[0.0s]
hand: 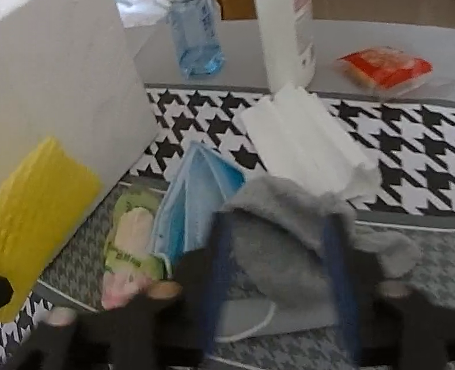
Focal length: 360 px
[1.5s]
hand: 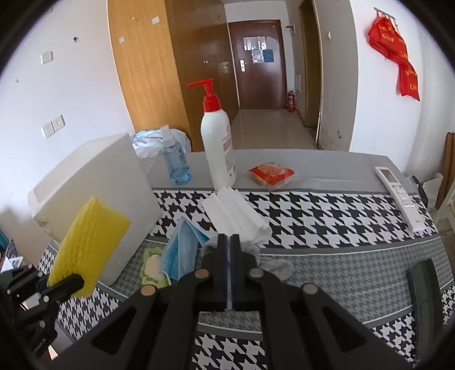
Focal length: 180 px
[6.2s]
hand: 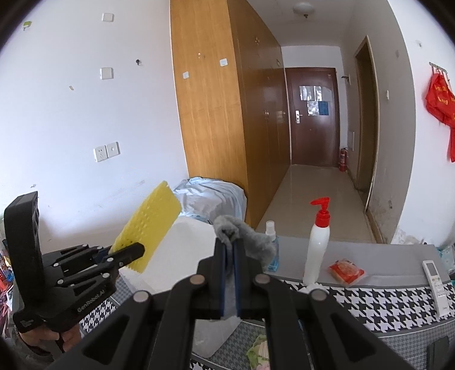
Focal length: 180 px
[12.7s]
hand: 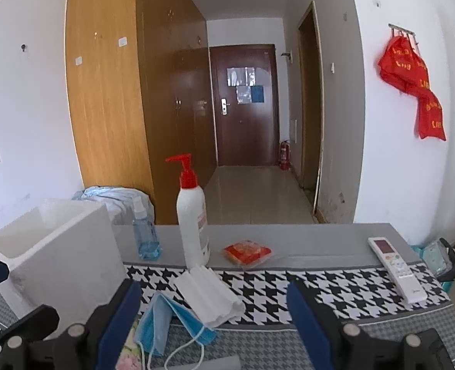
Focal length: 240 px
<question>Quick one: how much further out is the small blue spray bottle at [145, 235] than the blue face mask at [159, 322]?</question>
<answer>The small blue spray bottle at [145, 235] sits 16.3 cm further back.</answer>
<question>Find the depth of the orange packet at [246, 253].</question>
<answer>Close to 39.8 cm.</answer>
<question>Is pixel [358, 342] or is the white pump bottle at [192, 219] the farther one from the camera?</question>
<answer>The white pump bottle at [192, 219].</answer>
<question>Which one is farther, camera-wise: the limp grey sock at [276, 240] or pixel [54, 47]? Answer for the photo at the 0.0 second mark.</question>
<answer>Pixel [54, 47] sits farther back.</answer>
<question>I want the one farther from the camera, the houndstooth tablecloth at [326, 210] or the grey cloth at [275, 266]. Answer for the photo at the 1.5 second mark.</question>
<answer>That's the houndstooth tablecloth.</answer>
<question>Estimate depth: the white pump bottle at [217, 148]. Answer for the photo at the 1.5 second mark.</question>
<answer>Around 26.8 cm.</answer>
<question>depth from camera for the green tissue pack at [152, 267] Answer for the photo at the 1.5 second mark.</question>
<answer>It's roughly 18.0 cm from the lens.</answer>
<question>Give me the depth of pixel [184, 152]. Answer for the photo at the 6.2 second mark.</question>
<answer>Maybe 163.2 cm.</answer>
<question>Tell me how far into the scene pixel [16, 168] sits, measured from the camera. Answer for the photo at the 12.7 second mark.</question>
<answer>It's roughly 90.8 cm from the lens.</answer>
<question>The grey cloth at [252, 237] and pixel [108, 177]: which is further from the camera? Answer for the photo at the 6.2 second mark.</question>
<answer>Pixel [108, 177], it's more distant.</answer>
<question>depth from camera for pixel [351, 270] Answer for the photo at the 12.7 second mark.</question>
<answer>Roughly 36.3 cm.</answer>
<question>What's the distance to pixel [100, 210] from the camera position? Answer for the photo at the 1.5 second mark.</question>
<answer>Looks like 11.7 cm.</answer>
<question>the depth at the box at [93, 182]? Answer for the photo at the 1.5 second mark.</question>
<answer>I'd say 16.4 cm.</answer>
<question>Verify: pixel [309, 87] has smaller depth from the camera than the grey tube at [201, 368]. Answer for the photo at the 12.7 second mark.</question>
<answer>No.</answer>
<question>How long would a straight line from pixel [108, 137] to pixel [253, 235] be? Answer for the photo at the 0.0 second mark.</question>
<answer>Best guess: 15.4 cm.</answer>
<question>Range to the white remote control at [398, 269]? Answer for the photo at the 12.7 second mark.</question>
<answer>The depth is 31.8 cm.</answer>
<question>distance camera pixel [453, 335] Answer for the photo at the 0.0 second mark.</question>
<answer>The depth is 6.1 cm.</answer>
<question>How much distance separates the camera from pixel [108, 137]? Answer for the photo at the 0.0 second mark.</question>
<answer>Pixel [108, 137] sits about 25.9 cm away.</answer>
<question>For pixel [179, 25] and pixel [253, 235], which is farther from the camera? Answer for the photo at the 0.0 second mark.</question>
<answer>Pixel [179, 25] is the more distant one.</answer>
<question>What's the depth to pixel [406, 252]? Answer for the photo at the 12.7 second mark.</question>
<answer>I'd say 38.7 cm.</answer>
